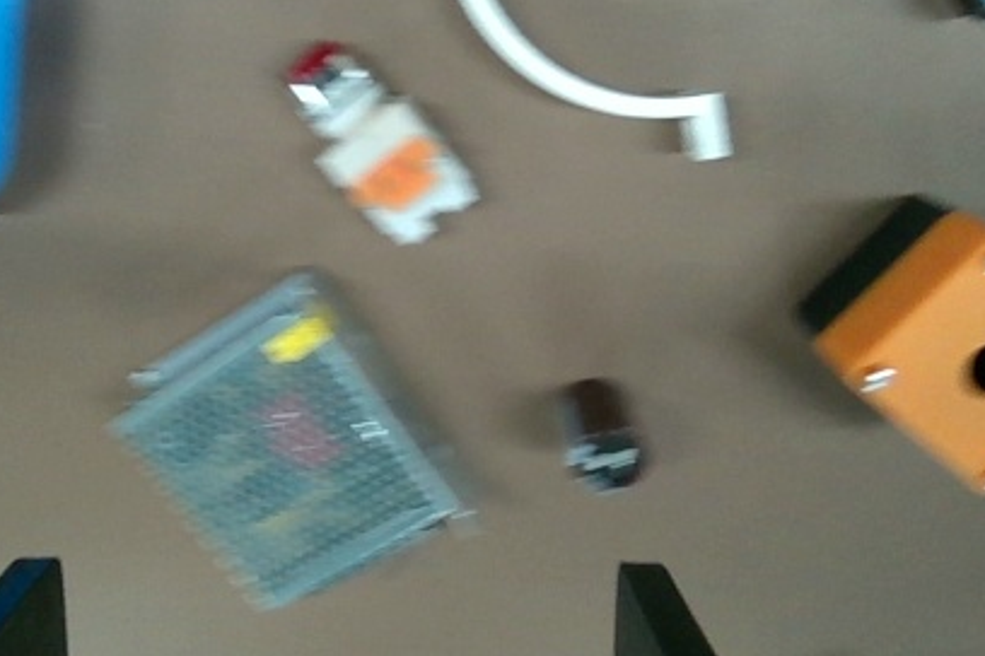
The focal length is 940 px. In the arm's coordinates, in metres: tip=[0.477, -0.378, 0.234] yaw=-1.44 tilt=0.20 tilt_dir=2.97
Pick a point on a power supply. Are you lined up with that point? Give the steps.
Power supply: pixel (293, 440)
Where the gripper would land: (407, 252)
Error right in the picture ~ -0.046 m
Error up in the picture ~ -0.069 m
Picture right, in the arm's axes = (cos(yaw), sin(yaw)) = (cos(-1.44), sin(-1.44)) = (0.130, -0.991)
Picture up, in the arm's axes = (-sin(yaw), cos(yaw)) = (0.991, 0.130)
Move = error right * picture right + error up * picture up = -0.046 * (0.130, -0.991) + (-0.069) * (0.991, 0.130) = (-0.074, 0.037) m
Goal = tip + move = (0.477, -0.378) + (-0.074, 0.037) = (0.403, -0.341) m
Length of the move = sqrt((-0.074)**2 + 0.037**2) = 0.083 m
Lined up (within 0.02 m)? 0.083 >= 0.02, so no
